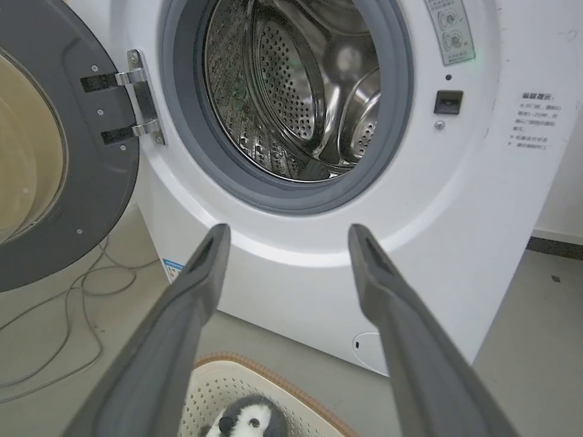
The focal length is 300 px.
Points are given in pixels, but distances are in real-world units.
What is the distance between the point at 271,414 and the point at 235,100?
634 mm

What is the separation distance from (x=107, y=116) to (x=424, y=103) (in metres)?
0.41

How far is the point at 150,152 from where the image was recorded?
49.0cm

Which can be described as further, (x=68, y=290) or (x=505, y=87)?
(x=68, y=290)

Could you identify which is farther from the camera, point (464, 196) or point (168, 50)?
point (168, 50)

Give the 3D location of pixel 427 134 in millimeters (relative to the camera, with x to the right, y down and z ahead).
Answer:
(138, -86, 303)

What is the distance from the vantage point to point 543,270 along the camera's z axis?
73.1 cm

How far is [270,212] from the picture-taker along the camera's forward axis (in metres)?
0.46

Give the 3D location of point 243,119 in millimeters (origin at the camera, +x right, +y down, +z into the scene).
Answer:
(-117, -243, 720)

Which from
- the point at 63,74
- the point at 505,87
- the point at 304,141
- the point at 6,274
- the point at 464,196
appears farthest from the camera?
the point at 304,141

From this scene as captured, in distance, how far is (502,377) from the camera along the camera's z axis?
1.740 feet

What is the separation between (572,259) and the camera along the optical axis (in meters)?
0.75

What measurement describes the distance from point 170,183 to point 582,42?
521 millimetres

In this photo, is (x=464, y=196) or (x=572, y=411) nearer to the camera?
(x=464, y=196)

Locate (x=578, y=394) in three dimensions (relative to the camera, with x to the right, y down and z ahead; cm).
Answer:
(48.9, 30.1, 49.2)

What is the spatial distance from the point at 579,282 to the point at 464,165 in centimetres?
67.5

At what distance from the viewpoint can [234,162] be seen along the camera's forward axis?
1.644 ft

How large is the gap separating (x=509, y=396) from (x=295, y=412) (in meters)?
0.38

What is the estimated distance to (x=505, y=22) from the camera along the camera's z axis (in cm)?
21.9

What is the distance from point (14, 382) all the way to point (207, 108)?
0.68 m

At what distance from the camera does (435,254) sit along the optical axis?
1.147 feet

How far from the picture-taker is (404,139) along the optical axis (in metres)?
0.32

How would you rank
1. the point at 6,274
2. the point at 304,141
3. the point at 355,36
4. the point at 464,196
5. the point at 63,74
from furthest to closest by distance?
1. the point at 304,141
2. the point at 355,36
3. the point at 6,274
4. the point at 63,74
5. the point at 464,196
